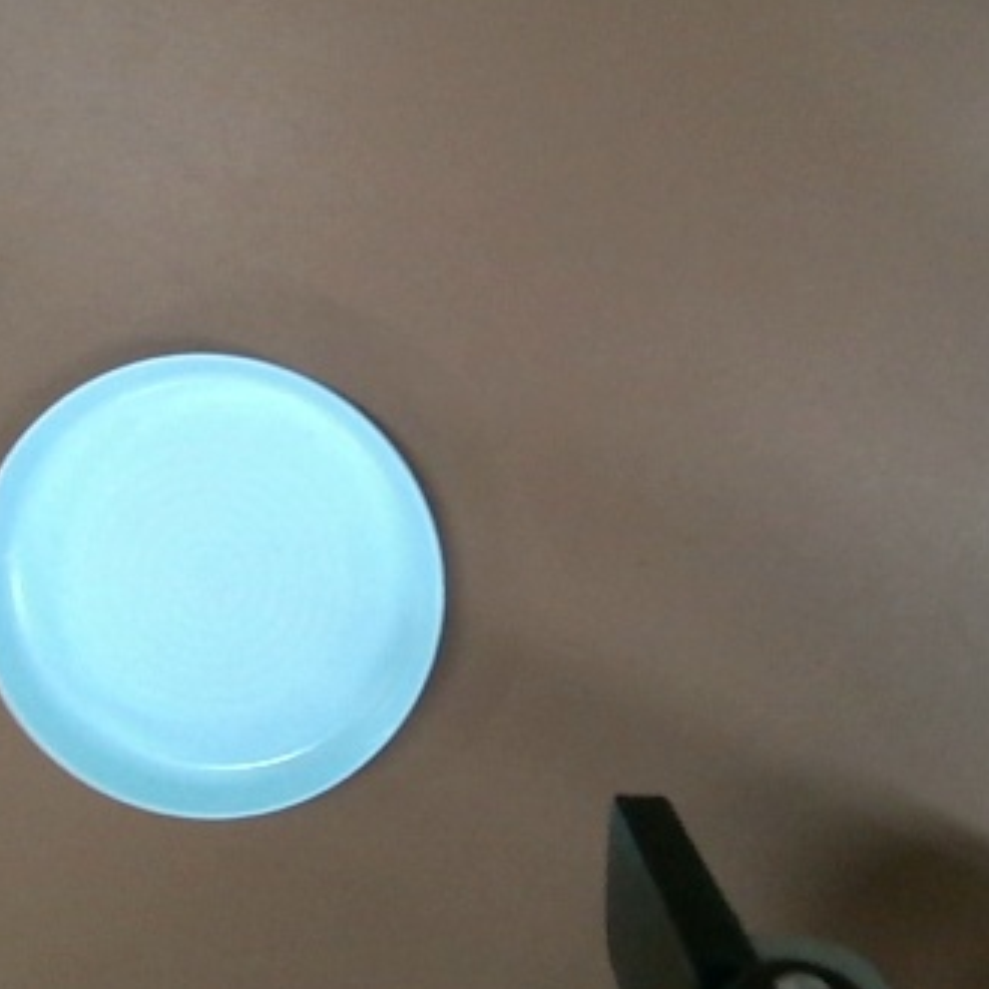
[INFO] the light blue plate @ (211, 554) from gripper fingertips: 12.0 in.
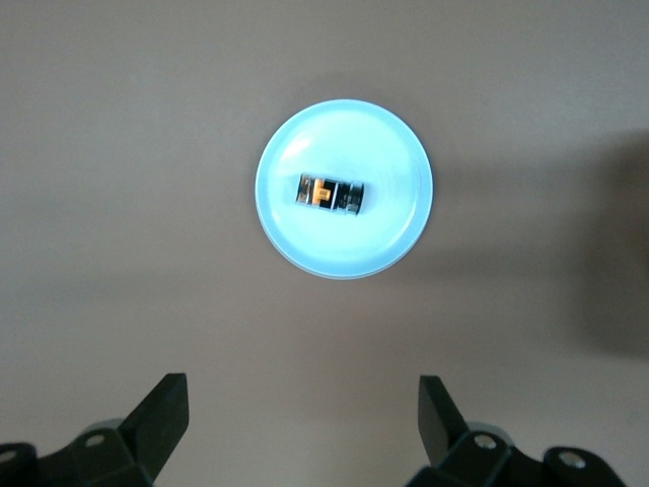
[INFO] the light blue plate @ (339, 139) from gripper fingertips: 11.9 in.
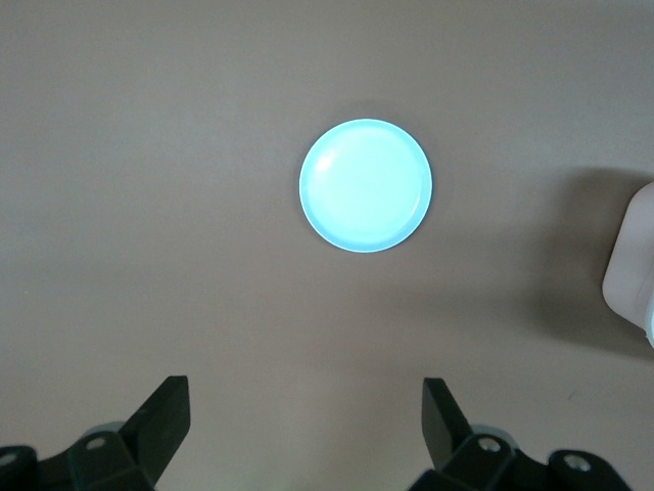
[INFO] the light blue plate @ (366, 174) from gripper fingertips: 17.3 in.
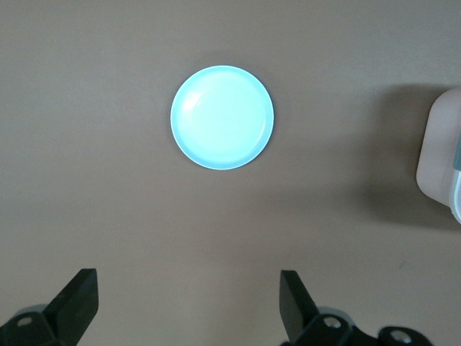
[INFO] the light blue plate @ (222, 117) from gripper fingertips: 17.2 in.
